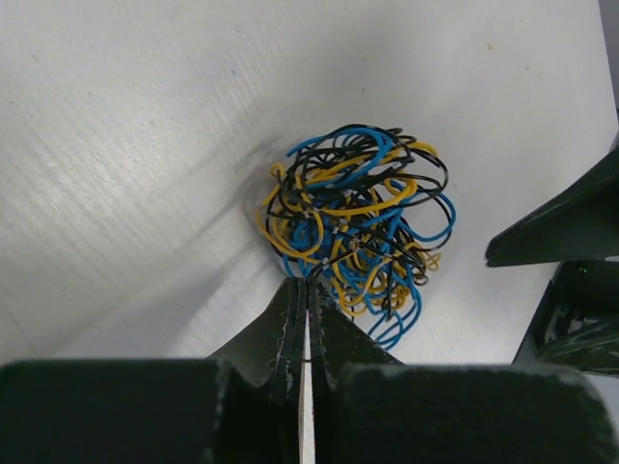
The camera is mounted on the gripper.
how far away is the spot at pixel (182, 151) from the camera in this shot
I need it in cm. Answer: 15.0 centimetres.
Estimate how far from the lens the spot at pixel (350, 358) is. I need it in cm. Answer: 7.8 centimetres.
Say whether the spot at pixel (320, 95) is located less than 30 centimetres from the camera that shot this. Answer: Yes.
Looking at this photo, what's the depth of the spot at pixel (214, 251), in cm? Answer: 16.0 centimetres.
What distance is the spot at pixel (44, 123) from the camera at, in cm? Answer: 12.2 centimetres.
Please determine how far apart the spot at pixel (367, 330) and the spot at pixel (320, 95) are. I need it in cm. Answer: 11.6 centimetres.
